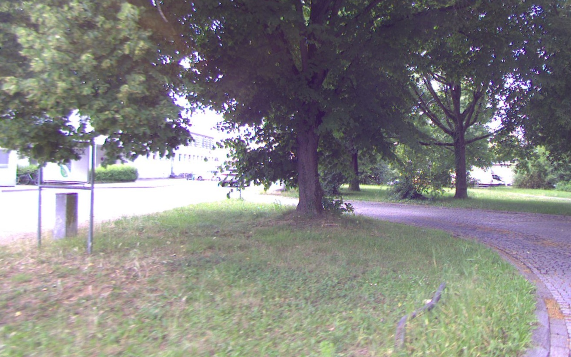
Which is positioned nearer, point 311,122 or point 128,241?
point 128,241

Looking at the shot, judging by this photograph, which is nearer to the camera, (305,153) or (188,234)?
(188,234)

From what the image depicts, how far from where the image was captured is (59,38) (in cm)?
506

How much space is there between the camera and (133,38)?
4.74 metres

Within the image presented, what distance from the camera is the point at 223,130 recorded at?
32.4ft

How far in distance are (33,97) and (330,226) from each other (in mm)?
5538

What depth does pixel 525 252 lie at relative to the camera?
24.0ft

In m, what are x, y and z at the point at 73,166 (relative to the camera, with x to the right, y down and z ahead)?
(-3.11, -0.18, 6.76)

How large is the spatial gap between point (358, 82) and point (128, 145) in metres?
6.58

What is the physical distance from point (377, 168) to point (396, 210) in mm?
34150

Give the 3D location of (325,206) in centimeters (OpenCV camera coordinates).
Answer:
(103, 69, 1085)

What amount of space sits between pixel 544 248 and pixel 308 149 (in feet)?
18.2

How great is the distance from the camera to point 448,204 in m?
17.3

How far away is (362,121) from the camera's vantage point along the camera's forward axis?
9.93m

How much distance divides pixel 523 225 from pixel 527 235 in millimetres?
1973

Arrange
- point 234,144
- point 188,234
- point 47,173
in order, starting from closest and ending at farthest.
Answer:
point 47,173, point 188,234, point 234,144

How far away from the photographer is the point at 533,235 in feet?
30.2

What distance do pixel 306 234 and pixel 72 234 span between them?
393 cm

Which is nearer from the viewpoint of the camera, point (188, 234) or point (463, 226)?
point (188, 234)

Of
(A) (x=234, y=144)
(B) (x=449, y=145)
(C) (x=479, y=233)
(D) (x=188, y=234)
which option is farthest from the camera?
(B) (x=449, y=145)

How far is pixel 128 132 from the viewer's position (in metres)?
5.06

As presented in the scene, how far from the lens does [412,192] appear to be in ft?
68.8

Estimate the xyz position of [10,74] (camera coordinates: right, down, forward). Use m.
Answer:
(-3.12, -1.15, 5.27)
